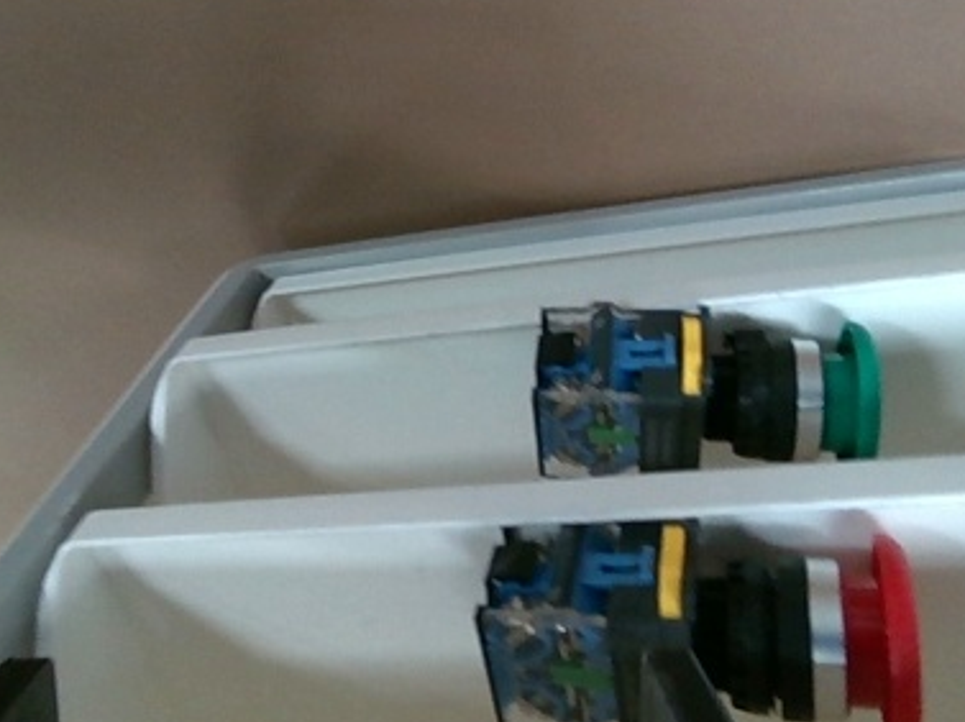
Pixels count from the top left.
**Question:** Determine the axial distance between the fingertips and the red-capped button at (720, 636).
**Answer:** 1.1 cm.

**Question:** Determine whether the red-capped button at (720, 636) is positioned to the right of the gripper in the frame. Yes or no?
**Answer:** Yes.

